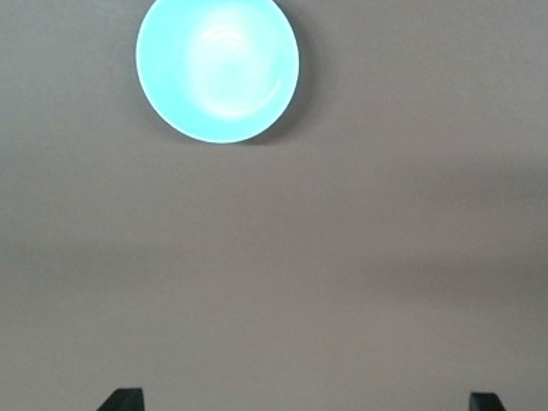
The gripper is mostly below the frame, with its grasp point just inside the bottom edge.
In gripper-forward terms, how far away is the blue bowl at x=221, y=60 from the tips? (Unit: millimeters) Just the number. 293
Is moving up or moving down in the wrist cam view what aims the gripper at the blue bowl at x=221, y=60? up
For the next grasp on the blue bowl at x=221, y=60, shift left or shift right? left
